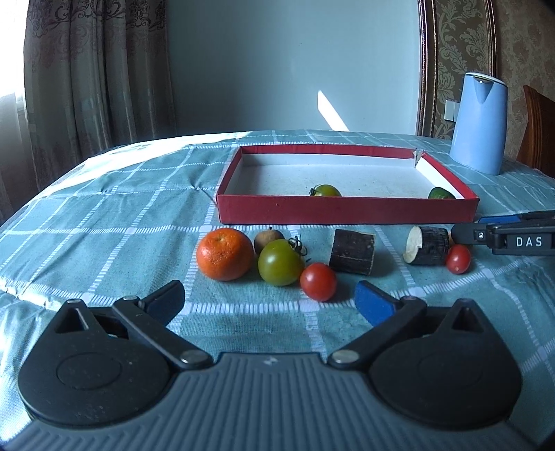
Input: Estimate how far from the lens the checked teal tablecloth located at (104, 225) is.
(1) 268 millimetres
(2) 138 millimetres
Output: 1
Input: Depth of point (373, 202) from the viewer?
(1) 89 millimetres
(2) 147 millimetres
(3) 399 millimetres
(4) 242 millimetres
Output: 4
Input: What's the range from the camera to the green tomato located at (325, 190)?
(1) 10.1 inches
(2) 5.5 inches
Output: 1
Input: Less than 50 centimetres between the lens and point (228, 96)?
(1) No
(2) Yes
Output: 1
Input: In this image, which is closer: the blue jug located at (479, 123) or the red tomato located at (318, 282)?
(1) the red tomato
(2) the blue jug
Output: 1
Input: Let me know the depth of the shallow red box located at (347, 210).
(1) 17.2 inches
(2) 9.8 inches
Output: 2
